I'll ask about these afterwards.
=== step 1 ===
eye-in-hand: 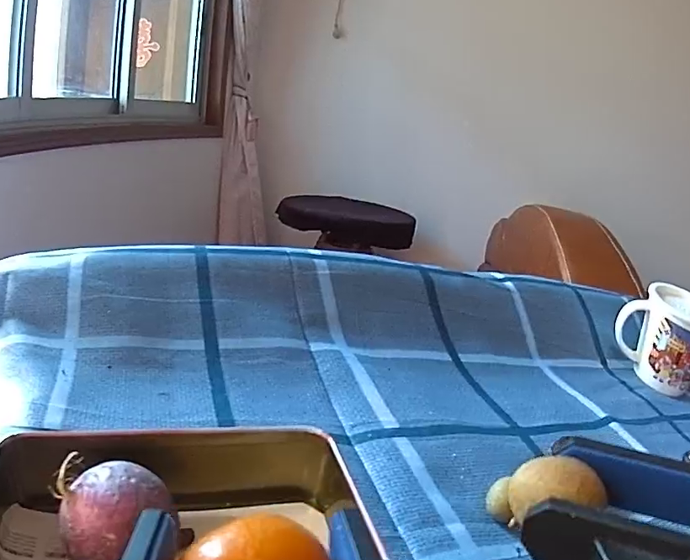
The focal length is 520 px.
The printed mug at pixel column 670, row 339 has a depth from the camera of 47.0 cm.
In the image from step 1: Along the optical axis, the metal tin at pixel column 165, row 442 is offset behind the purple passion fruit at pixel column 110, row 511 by 5.6 cm.
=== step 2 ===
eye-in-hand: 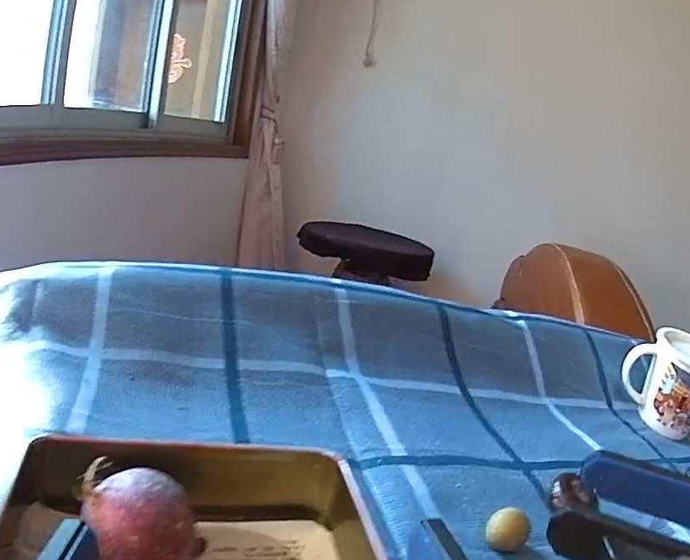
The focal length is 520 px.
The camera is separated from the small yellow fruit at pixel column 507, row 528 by 25.3 cm.
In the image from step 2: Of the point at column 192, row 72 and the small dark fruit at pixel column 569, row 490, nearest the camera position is the small dark fruit at pixel column 569, row 490.
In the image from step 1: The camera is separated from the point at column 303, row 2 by 241.4 cm.
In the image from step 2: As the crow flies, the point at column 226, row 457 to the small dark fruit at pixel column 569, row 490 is 22.3 cm.
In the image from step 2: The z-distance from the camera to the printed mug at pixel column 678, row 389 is 46.7 cm.
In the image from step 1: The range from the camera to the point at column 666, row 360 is 47.8 cm.
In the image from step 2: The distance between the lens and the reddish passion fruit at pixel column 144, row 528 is 16.3 cm.
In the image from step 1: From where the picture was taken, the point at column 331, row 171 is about 262.0 cm away.
